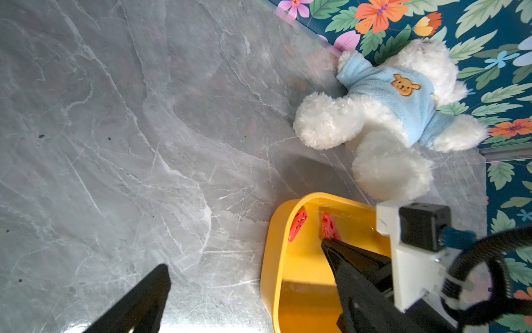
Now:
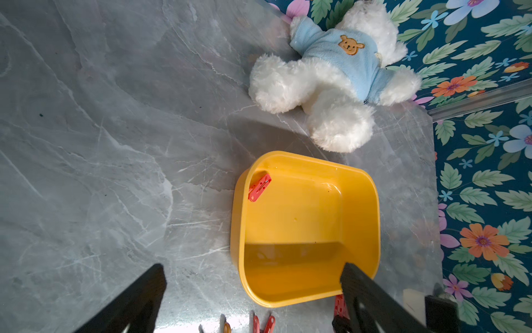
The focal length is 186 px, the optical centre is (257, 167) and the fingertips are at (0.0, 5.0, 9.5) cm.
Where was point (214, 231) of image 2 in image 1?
[245, 262]
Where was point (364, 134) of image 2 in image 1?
[419, 189]
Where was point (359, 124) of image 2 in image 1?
[415, 178]
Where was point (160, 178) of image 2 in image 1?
[202, 204]
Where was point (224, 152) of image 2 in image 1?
[263, 182]
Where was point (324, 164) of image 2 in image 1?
[367, 209]
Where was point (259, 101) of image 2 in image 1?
[304, 137]
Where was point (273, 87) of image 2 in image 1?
[321, 127]
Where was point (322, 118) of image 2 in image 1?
[372, 165]
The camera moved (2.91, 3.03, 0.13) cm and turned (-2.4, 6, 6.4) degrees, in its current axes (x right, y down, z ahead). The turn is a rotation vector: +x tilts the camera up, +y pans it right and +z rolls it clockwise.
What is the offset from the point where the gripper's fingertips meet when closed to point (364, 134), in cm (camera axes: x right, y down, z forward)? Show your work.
Match in image 1: (419, 189)
Lens distortion: small, but non-square pixels can throw off triangulation
Depth ≈ 21.3 cm
Right of the camera ≈ 12.2 cm
Down from the camera ≈ -3.5 cm
Offset = (right, down, depth) - fingertips = (12.2, -3.5, 21.3) - (0.0, 5.0, 9.5) = (12.2, -8.5, 11.8) cm
Is that point where the fingertips would close? no
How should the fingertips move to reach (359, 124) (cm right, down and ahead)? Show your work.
Match in image 1: (415, 178)
Lens distortion: small, but non-square pixels can throw off triangulation
Depth ≈ 21.0 cm
Right of the camera ≈ 11.5 cm
Down from the camera ≈ -4.6 cm
Offset = (right, down, depth) - fingertips = (11.5, -4.6, 21.0) - (0.0, 5.0, 9.5) = (11.5, -9.6, 11.5) cm
Is that point where the fingertips would close? no
